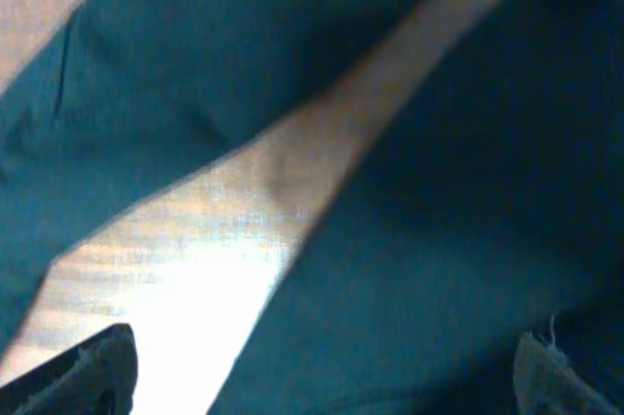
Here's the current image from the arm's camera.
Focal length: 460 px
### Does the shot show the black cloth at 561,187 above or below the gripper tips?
above

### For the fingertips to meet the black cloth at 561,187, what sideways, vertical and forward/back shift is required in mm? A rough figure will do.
75 mm to the right, 14 mm up and 61 mm forward

